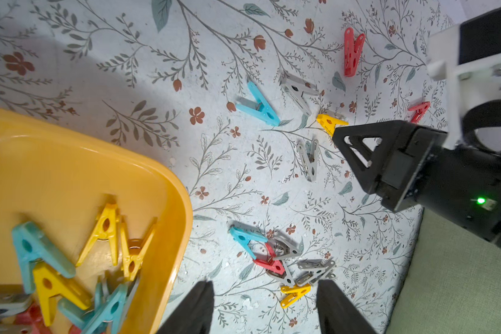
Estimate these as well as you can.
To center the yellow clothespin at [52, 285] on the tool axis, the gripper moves 0.186 meters to the left and 0.069 meters down.
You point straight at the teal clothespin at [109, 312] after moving 0.148 meters to the left and 0.102 meters down.
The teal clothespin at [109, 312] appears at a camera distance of 0.188 meters.
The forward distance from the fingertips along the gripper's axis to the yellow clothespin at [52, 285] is 0.053 meters.
